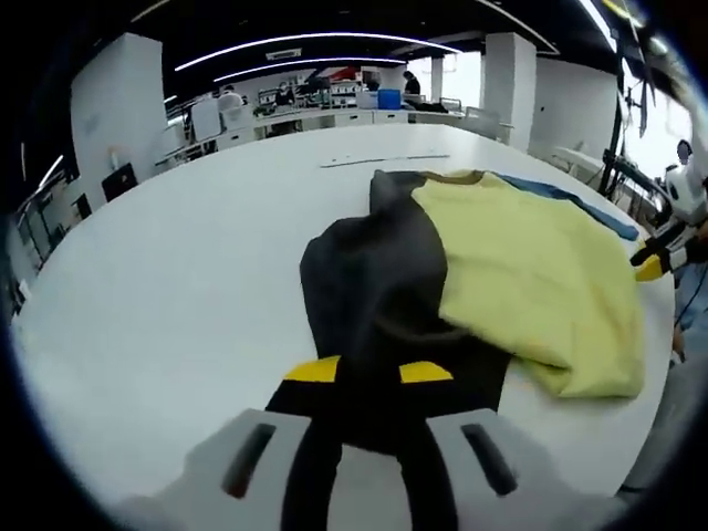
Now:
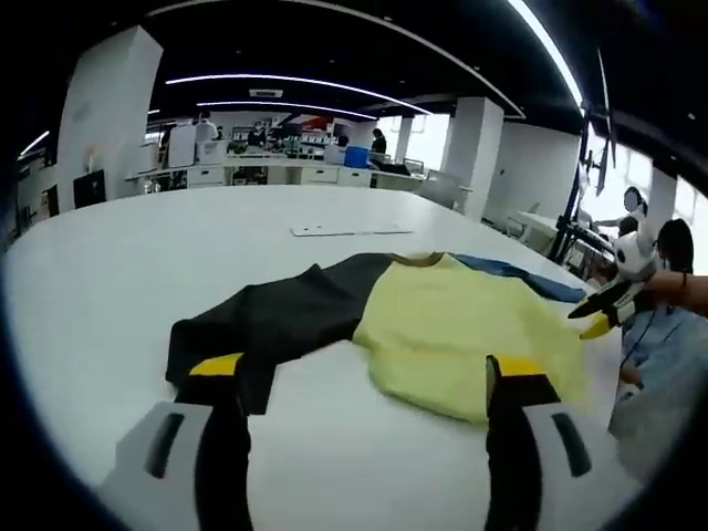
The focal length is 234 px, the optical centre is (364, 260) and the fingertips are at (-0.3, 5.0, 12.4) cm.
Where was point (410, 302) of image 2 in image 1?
[451, 217]
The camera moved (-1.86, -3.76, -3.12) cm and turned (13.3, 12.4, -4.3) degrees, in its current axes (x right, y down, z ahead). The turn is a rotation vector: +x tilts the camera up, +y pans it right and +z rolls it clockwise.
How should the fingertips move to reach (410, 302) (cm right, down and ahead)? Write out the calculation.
In image 1: (451, 217)
Lens distortion: too large to triangulate
Depth ~ 29.1 cm
Right of the camera ~ 5.9 cm
Down from the camera ~ 5.4 cm
From the fingertips = (right, down, depth) - fingertips = (5.9, 5.4, 29.1) - (-0.3, 5.0, 12.4) = (6.2, 0.4, 16.7) cm
Would closing now pinch that exact spot? no
